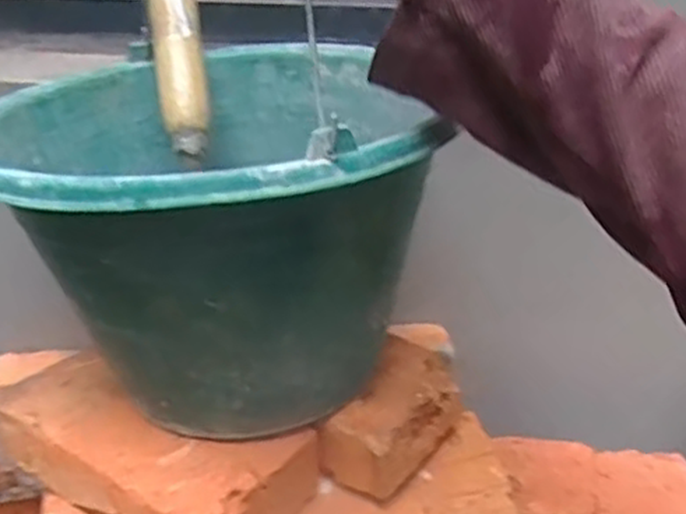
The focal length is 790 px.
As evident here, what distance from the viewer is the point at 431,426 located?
515 millimetres

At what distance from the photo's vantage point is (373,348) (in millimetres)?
466

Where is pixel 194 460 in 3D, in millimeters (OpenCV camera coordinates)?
(-83, 114, 448)

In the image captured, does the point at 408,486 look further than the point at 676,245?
Yes

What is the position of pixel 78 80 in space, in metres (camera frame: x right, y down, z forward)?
(-0.170, -0.114, 0.518)

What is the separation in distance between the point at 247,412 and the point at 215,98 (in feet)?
0.781

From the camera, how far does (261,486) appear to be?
437 millimetres

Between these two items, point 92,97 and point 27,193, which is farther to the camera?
point 92,97

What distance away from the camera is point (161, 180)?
1.094 ft

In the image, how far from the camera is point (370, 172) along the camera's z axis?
36.0 centimetres

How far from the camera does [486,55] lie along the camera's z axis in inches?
12.87

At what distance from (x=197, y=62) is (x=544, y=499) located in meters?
0.409

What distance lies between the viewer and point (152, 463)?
1.481 ft

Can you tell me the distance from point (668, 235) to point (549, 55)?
87 millimetres

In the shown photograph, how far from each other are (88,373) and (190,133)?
6.67 inches

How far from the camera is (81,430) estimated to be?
471 millimetres

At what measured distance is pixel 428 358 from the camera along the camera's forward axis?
529 mm

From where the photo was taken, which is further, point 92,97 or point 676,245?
point 92,97

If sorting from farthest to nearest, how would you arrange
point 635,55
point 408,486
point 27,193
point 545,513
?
point 545,513 → point 408,486 → point 27,193 → point 635,55

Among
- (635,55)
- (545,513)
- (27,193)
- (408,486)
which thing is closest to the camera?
(635,55)

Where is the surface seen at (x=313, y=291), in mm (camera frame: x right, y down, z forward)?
(-15, 18, 409)

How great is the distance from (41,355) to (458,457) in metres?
0.328

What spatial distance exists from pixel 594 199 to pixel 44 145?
33.4cm
